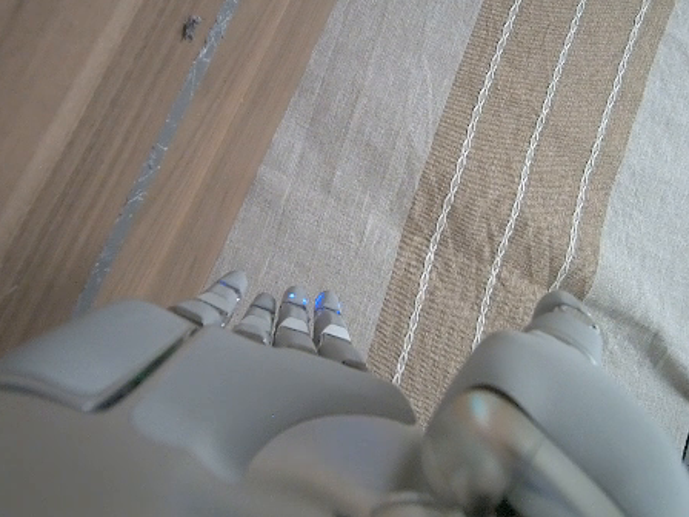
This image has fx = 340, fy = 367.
<question>Verify: pixel (537, 2) has smaller depth from the camera than pixel (89, 306). Yes or no?</question>
<answer>no</answer>
<question>Tell me how far into the scene pixel (223, 40) sits, measured from the camera.</question>
<answer>10.5 inches</answer>
<question>Which is nearer to us in this shot, pixel (651, 305) or pixel (159, 228)?</question>
<answer>pixel (159, 228)</answer>
<question>what depth is pixel (639, 214) at</question>
<answer>22.7 inches</answer>
